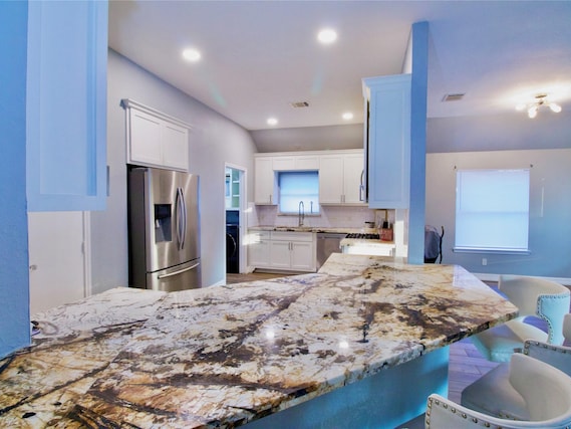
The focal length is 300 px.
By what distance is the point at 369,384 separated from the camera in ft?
3.81

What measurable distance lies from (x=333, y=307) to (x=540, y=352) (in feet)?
2.57

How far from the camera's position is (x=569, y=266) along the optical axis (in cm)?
502

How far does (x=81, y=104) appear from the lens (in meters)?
0.98

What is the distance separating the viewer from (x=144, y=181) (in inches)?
117

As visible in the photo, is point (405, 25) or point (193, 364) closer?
point (193, 364)

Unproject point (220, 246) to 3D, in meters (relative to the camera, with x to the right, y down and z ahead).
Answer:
(-1.02, 0.50, 4.79)

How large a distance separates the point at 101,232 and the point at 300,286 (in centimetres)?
205

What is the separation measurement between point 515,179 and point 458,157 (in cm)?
101

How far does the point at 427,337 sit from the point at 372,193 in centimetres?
154

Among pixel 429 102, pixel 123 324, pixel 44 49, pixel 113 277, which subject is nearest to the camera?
pixel 44 49

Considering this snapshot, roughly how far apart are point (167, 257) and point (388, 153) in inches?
95.3

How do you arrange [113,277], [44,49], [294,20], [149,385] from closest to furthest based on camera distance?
[149,385] → [44,49] → [294,20] → [113,277]

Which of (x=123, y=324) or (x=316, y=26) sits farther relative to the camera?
(x=316, y=26)

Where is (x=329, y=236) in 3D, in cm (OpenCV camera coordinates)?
(79, 39, 539)

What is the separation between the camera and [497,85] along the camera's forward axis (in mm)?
3556

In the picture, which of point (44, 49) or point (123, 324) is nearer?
point (44, 49)

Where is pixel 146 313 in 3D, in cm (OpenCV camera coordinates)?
(-55, 39, 121)

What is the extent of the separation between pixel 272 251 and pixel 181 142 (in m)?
2.76

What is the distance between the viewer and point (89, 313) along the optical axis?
121cm

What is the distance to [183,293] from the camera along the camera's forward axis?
1495 mm

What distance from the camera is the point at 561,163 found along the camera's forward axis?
4.98 m

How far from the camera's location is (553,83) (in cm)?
348
